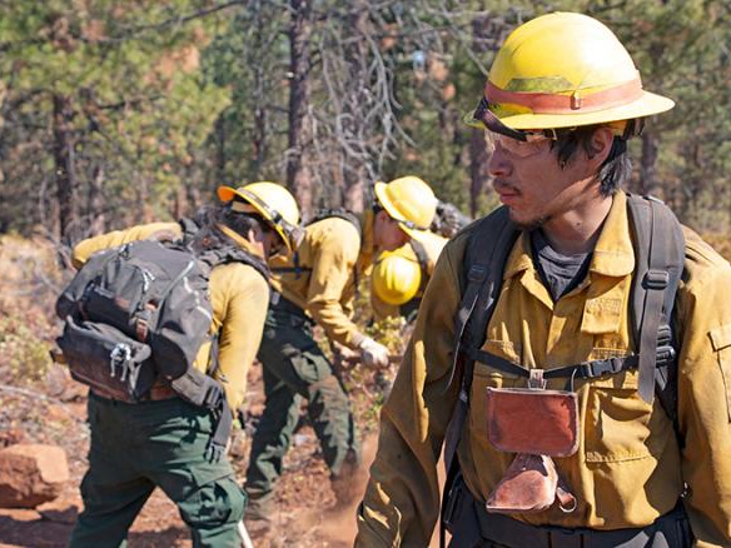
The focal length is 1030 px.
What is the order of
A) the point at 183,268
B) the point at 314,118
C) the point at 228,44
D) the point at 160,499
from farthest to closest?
the point at 228,44
the point at 314,118
the point at 160,499
the point at 183,268

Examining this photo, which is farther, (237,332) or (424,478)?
(237,332)

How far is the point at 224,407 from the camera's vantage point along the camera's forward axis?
414 cm

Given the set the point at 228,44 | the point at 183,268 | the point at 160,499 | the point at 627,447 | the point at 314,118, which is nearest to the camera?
the point at 627,447

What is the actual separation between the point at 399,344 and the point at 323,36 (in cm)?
476

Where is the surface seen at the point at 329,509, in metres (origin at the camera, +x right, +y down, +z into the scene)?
(-0.23, 1.52, 6.63)

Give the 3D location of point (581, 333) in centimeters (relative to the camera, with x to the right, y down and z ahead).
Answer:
(46, 13, 219)

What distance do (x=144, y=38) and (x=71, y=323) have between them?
10517 mm

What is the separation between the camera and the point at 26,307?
1414 cm

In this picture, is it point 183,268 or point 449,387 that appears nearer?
point 449,387

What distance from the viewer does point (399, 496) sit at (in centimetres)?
241

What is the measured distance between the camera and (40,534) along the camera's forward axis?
639cm

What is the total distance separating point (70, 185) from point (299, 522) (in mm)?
9651

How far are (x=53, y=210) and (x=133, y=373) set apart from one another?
54.5 ft

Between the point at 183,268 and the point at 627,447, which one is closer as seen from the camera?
the point at 627,447

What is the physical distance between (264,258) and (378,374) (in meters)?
2.61

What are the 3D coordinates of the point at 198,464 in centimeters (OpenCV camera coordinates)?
(-66, 75, 405)

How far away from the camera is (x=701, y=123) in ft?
85.1

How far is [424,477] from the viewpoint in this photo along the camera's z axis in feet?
8.00

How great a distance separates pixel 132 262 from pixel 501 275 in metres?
1.97

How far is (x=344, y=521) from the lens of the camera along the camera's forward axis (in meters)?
6.39

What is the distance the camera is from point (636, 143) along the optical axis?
93.1 ft

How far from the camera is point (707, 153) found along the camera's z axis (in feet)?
95.4
